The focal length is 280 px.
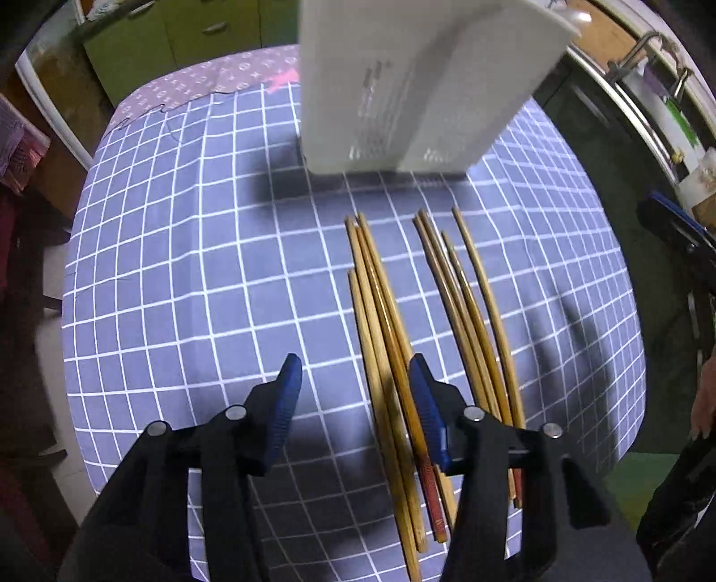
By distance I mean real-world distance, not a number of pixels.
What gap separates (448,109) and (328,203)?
0.328 ft

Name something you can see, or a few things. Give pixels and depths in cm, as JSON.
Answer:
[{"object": "brown wooden chopsticks", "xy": [385, 314], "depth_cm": 16.1}, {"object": "table", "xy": [179, 269], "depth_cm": 15.4}]

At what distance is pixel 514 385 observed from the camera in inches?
6.34

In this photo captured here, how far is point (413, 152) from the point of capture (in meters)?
0.169

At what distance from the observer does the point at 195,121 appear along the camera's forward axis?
0.607 feet

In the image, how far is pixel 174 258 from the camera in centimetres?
15.5

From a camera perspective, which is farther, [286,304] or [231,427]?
[286,304]

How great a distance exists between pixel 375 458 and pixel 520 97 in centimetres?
23.6

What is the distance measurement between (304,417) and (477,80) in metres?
0.211

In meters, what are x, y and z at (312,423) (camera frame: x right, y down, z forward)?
(-0.024, 0.074, 0.143)

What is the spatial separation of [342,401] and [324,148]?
15.3 centimetres

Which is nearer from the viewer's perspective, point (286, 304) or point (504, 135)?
point (286, 304)

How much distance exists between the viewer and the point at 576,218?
220mm

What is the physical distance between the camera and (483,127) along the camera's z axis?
14.4 cm

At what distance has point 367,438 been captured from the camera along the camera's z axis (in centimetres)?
14.5

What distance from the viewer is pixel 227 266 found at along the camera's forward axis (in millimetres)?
159

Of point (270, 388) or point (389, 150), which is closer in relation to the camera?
point (270, 388)

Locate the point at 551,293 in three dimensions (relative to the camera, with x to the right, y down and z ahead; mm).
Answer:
(164, -1, 189)
